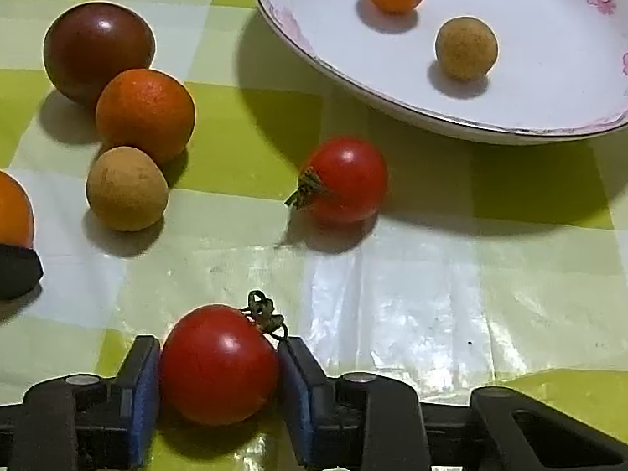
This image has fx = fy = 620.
Question: i wonder if the tan fruit at (128, 191) is wider than 60 mm
(yes/no)
Answer: No

Question: i wonder if the red tomato at (217, 365) is wider than 61 mm
(yes/no)
Answer: No

Question: Of the tan fruit at (128, 191) and the red tomato at (217, 365), which is a longer way from the camera?
Answer: The tan fruit

Question: What's the z-distance of the white flowered plate from the camera?
Answer: About 229 mm

